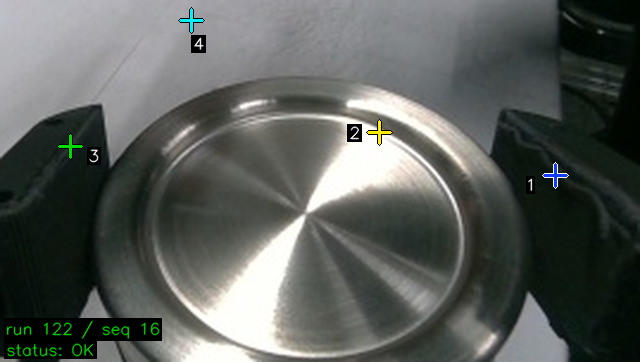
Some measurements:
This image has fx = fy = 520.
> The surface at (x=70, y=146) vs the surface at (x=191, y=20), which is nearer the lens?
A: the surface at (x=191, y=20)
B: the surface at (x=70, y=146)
B
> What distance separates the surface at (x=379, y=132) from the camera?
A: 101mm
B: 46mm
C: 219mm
A
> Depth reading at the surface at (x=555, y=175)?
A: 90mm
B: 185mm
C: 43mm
A
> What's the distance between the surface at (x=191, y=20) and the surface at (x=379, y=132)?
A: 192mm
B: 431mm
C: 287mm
A
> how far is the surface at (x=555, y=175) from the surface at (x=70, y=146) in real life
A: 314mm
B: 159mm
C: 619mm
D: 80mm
D
